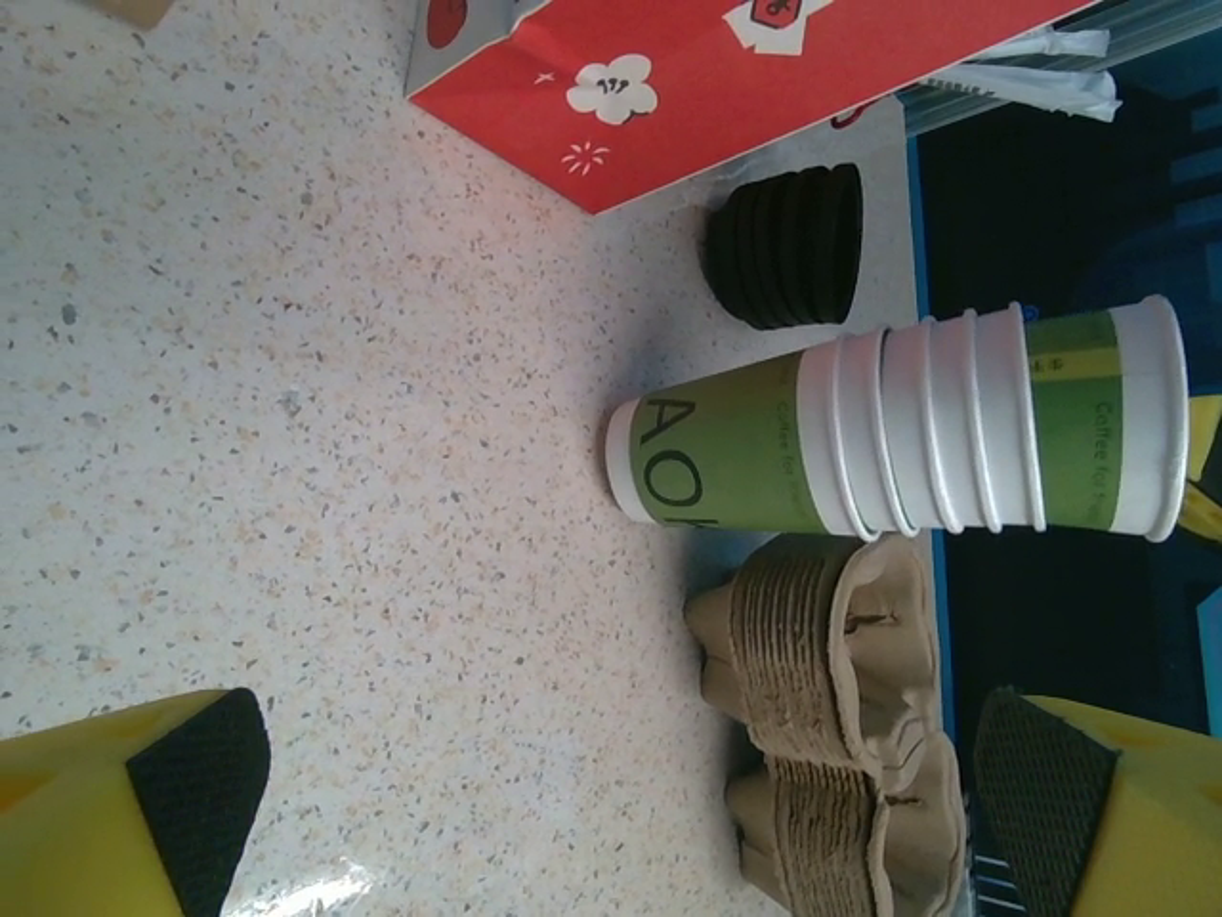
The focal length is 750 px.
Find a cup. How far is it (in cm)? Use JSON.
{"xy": [1110, 373], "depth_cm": 20.8}
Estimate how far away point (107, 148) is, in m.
0.207
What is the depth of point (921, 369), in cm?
23.5
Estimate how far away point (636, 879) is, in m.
0.348
